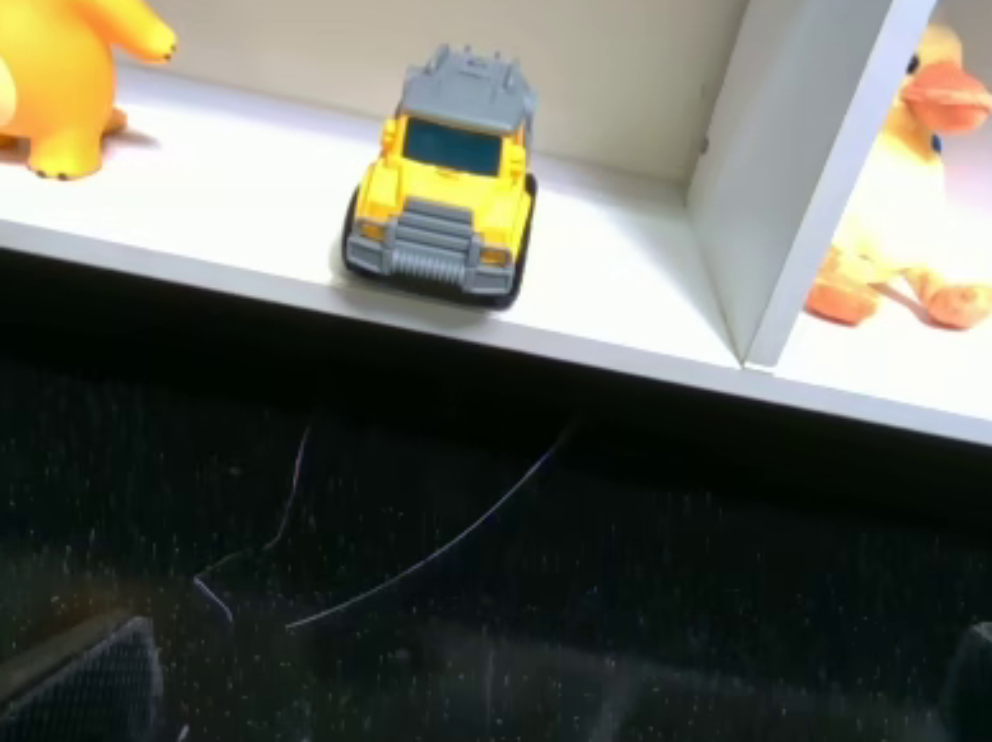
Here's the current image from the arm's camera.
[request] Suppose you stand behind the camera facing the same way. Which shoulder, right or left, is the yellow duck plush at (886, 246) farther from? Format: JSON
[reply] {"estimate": "left"}
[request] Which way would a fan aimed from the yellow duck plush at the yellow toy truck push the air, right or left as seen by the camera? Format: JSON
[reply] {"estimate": "left"}
